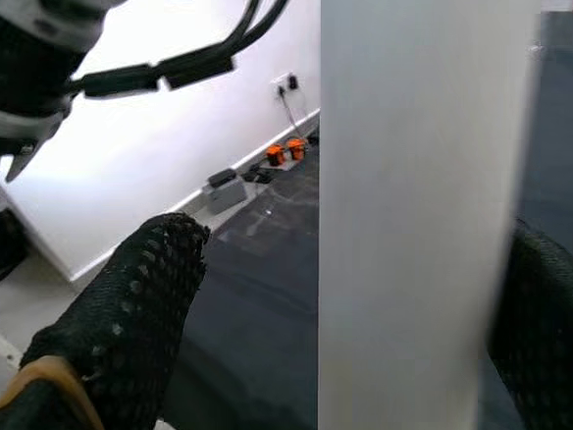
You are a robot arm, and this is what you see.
Taking depth into account, the spot at pixel (508, 253) and the leg located at (417, 218) are 2.2 cm apart.
In the real scene, the spot at pixel (429, 346) and the spot at pixel (250, 353) are separated by 24.6 cm, point to point.
The camera sees the leg located at (417, 218) at a depth of 6.4 cm.
Of the spot at pixel (250, 353) and the spot at pixel (429, 346), the one farther from the camera is the spot at pixel (250, 353).
The camera is separated from the spot at pixel (475, 153) by 6.1 cm.
Relative to the camera, the spot at pixel (508, 253) sits at a depth of 7.1 cm.
